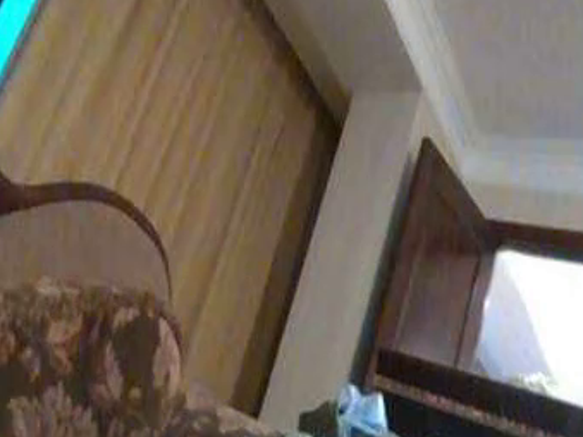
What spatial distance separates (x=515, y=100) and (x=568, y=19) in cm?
59.9

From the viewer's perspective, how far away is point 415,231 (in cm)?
285.0

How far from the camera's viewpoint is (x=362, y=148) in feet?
10.531

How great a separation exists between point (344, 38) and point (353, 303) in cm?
110.0

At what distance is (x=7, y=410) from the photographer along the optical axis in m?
1.311

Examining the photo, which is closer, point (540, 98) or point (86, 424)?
point (86, 424)

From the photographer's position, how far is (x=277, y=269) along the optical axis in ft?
11.972

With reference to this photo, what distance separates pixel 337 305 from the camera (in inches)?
116.12

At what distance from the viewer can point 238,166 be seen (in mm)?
3289

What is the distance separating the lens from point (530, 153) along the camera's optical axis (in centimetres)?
348.9

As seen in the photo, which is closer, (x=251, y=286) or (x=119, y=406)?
(x=119, y=406)

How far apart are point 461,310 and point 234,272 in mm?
1357

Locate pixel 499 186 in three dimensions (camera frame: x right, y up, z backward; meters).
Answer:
(1.335, 0.153, -3.565)

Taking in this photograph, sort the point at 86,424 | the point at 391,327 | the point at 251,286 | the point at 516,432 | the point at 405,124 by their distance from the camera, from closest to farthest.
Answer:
the point at 516,432 → the point at 86,424 → the point at 391,327 → the point at 405,124 → the point at 251,286

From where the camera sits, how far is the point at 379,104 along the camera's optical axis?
128.33 inches

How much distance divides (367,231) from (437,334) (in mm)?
590

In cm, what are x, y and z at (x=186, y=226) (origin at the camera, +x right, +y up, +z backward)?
(-56.5, -3.3, -301.9)

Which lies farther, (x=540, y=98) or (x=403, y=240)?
(x=540, y=98)

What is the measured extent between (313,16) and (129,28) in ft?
3.285

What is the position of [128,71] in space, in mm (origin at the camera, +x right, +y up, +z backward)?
(-770, 517, -2664)

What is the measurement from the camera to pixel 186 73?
294.0 centimetres

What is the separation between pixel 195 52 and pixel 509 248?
2066 millimetres

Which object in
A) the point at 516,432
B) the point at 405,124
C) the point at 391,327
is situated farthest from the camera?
the point at 405,124
